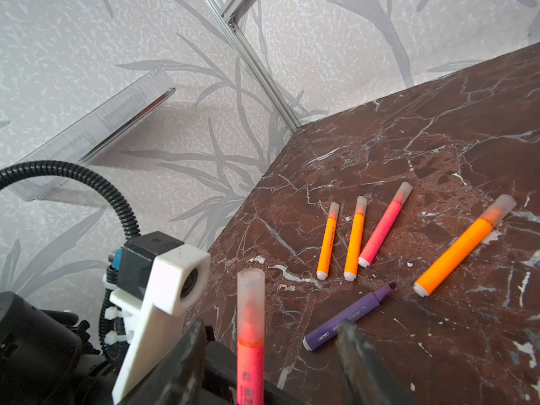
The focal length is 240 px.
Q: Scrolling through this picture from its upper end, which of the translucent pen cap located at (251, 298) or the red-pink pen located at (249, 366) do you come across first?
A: The translucent pen cap.
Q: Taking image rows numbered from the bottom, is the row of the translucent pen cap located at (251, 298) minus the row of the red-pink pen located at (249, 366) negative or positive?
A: Positive.
